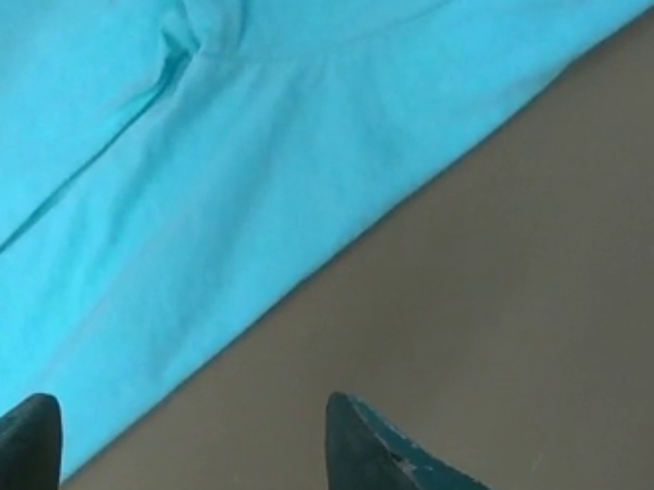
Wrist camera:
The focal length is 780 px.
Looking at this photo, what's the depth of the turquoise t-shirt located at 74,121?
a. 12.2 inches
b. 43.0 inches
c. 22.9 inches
a

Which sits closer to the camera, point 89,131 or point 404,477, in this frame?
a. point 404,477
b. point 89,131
a

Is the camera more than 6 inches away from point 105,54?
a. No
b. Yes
b

